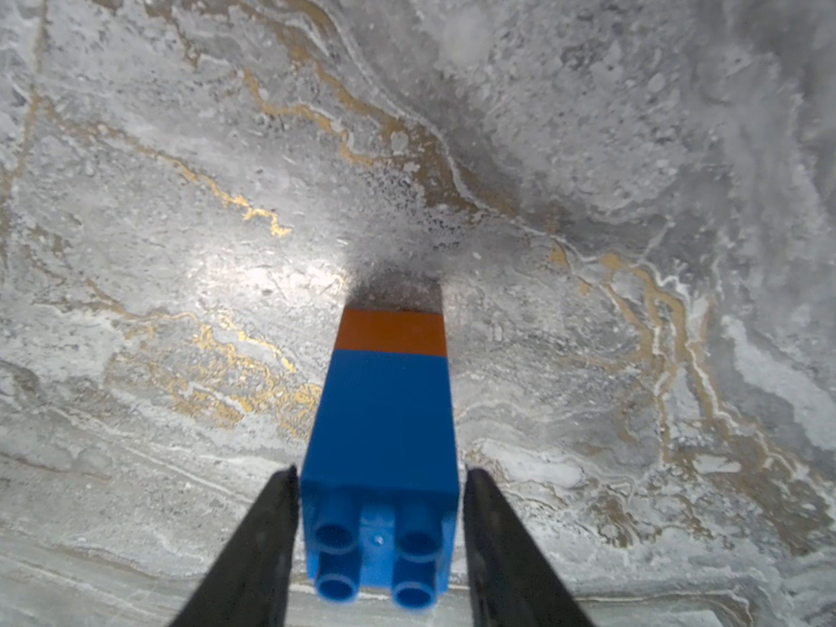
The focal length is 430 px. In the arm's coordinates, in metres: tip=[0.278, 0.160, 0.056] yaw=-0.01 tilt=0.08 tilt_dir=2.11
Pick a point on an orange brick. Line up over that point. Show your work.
Orange brick: pixel (390, 330)
Spot straight below the gripper: (386, 497)
Gap right in the picture ≈ 0.000 m
Gap up in the picture ≈ 0.015 m
Picture right, in the arm's axes = (cos(yaw), sin(yaw)) = (cos(-0.01), sin(-0.01)) = (1.000, -0.010)
Picture up, in the arm's axes = (-sin(yaw), cos(yaw)) = (0.010, 1.000)
Move = gap right × picture right + gap up × picture up = 0.000 × (1.000, -0.010) + 0.015 × (0.010, 1.000) = (0.000, 0.015) m
Target = tip + move = (0.278, 0.160) + (0.000, 0.015) = (0.278, 0.175) m
Distance to move = √(0.000² + 0.015²) = 0.015 m
Lined up before the move (within 0.02 m)? 0.015 < 0.02, so yes
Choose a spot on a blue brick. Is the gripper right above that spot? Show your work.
Blue brick: pixel (379, 440)
Spot straight below the gripper: (386, 497)
Gap right in the picture ≈ -0.001 m
Gap up in the picture ≈ 0.013 m
Picture right, in the arm's axes = (cos(yaw), sin(yaw)) = (cos(-0.01), sin(-0.01)) = (1.000, -0.010)
Picture up, in the arm's axes = (-sin(yaw), cos(yaw)) = (0.010, 1.000)
Move = gap right × picture right + gap up × picture up = -0.001 × (1.000, -0.010) + 0.013 × (0.010, 1.000) = (-0.001, 0.013) m
Target = tip + move = (0.278, 0.160) + (-0.001, 0.013) = (0.277, 0.173) m
Distance to move = √((-0.001)² + 0.013²) = 0.013 m
Lined up (within 0.02 m)? 0.013 < 0.02, so yes
